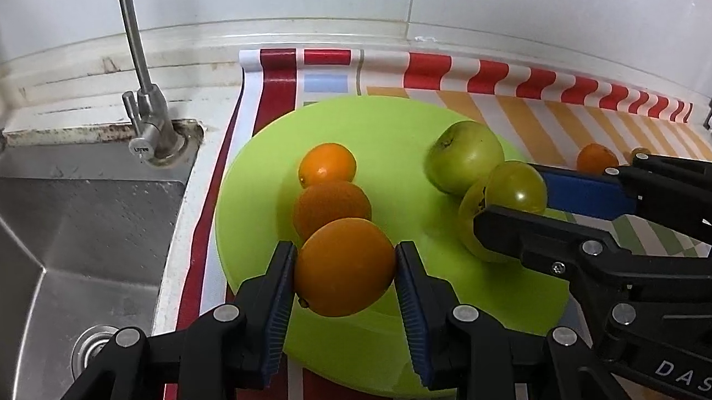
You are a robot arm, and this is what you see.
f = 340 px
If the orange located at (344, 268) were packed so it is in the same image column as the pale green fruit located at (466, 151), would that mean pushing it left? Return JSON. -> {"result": "no"}
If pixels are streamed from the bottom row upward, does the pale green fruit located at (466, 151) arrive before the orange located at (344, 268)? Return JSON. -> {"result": "no"}
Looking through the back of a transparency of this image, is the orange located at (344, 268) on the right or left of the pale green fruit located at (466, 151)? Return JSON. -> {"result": "right"}
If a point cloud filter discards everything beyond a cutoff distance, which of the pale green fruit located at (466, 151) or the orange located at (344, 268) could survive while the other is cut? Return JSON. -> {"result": "the orange"}
